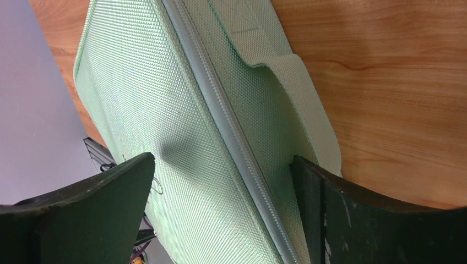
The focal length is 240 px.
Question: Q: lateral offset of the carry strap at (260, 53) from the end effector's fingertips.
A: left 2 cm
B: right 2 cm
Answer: B

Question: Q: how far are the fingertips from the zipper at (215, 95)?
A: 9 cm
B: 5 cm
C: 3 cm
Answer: B

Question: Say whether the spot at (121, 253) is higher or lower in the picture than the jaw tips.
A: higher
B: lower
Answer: B

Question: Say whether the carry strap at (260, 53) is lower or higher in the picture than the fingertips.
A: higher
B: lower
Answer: A

